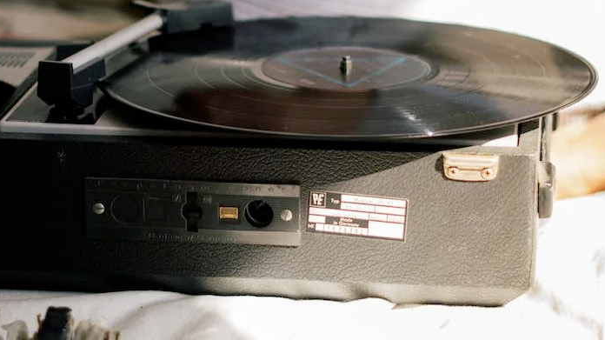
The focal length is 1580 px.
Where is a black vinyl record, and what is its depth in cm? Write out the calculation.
Pixel: (351, 76)
Edges: (111, 80), (592, 80)
Size in pixels = 592 - 111 = 481 px
Actual size ≈ 28.0 cm
Depth = focal length · actual size / size in pixels = 1580 · 28.0 / 481 = 92.0 cm
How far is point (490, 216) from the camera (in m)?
0.873
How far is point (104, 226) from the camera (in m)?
0.889
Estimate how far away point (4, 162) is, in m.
0.878
